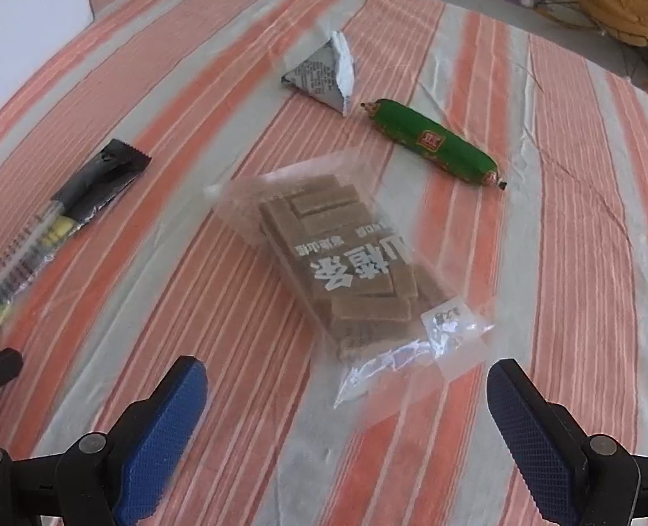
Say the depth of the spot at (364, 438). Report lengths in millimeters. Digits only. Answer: 166
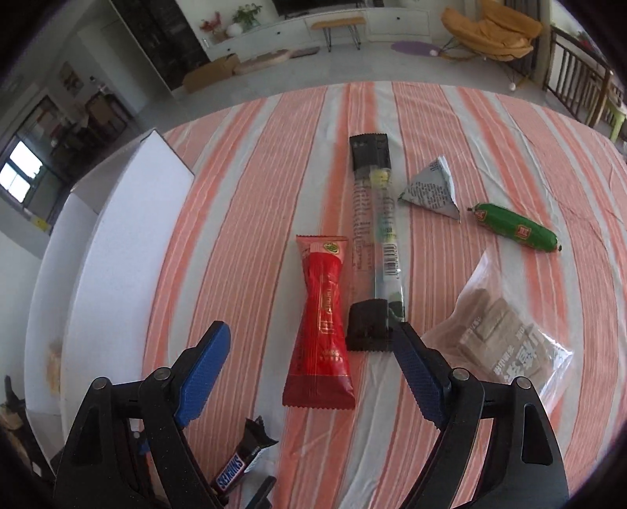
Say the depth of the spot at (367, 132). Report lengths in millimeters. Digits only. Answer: 253
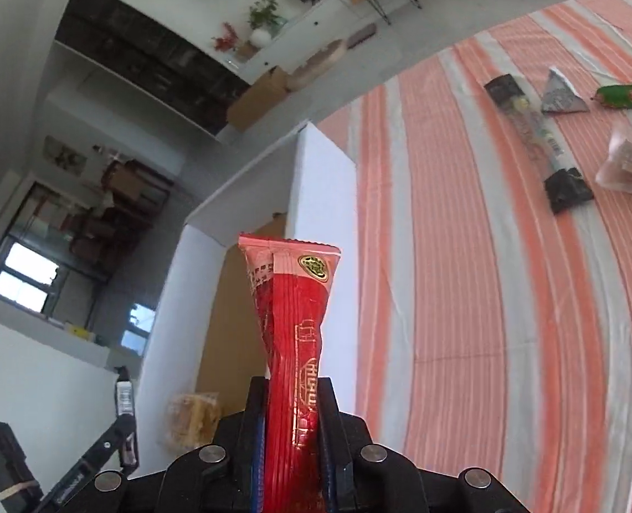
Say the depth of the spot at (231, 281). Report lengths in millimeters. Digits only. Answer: 579
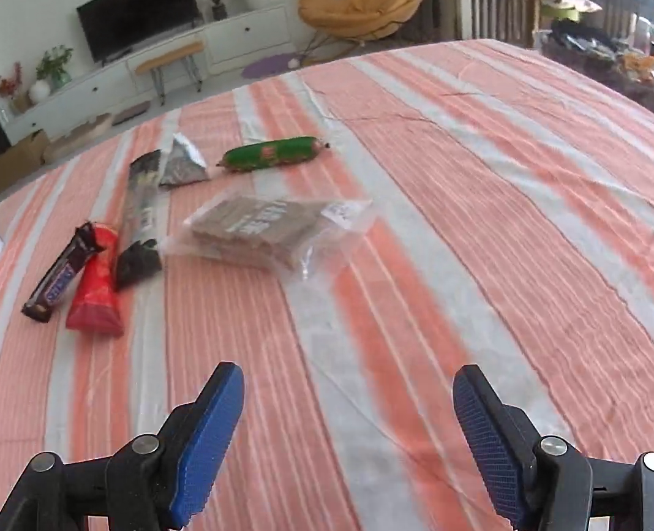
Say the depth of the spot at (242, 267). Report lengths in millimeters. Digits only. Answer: 261
